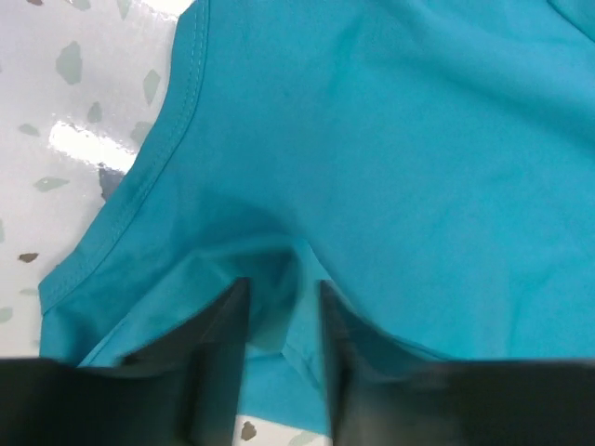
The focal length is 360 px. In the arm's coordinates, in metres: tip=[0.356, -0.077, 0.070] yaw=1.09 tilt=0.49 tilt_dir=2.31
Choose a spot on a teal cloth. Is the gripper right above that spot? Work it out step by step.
Teal cloth: pixel (393, 149)
Where the gripper would land: (268, 232)
Error right in the image ≈ 0.067 m
Error up in the image ≈ 0.044 m
Image right, in the arm's axes = (cos(yaw), sin(yaw)) = (cos(1.09), sin(1.09)) = (0.462, 0.887)
Image up, in the arm's axes = (-sin(yaw), cos(yaw)) = (-0.887, 0.462)
Move = error right × image right + error up × image up = 0.067 × (0.462, 0.887) + 0.044 × (-0.887, 0.462) = (-0.008, 0.080) m
Target = tip + move = (0.356, -0.077) + (-0.008, 0.080) = (0.348, 0.003) m
Distance to move = √((-0.008)² + 0.080²) = 0.080 m
Lined up (within 0.02 m)? 0.080 ≥ 0.02, so no
